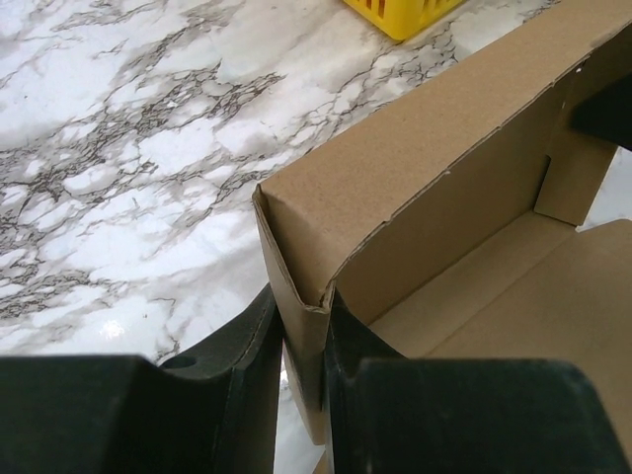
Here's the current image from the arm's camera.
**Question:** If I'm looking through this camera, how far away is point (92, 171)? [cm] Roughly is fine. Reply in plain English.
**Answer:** Its depth is about 28 cm.

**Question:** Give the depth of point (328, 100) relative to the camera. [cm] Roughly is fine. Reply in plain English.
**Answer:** Depth: 30 cm.

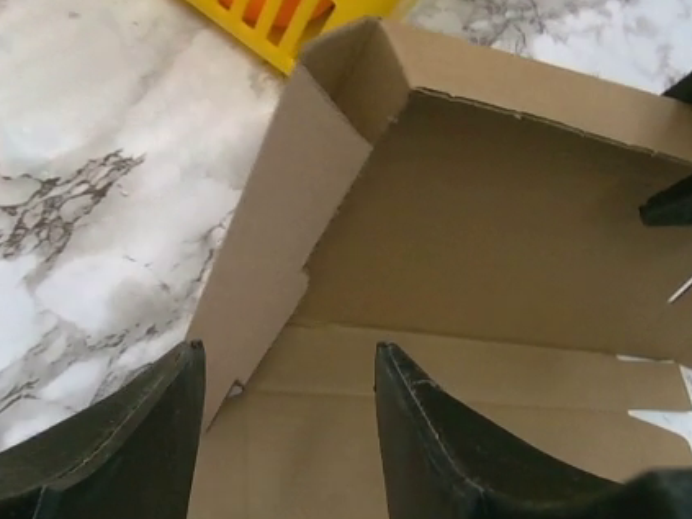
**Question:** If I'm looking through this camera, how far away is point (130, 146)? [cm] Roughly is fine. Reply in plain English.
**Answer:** Its depth is about 27 cm.

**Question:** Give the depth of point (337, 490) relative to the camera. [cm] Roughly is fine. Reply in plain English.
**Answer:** Depth: 23 cm.

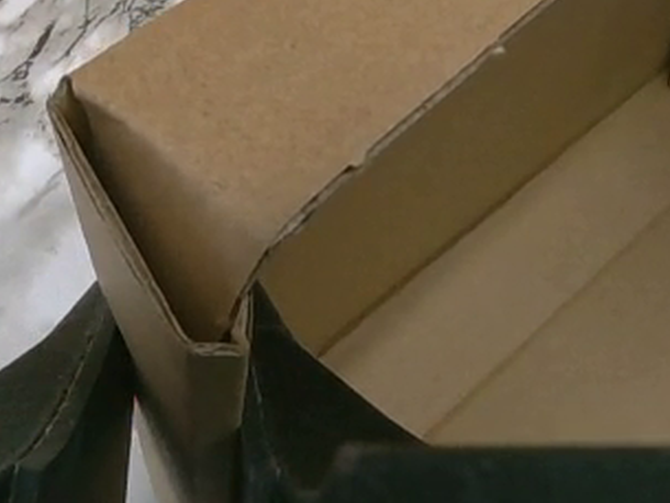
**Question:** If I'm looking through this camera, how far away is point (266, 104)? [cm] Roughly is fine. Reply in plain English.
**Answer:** Its depth is about 10 cm.

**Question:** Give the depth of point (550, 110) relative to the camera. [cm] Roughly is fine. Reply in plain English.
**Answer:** Depth: 22 cm.

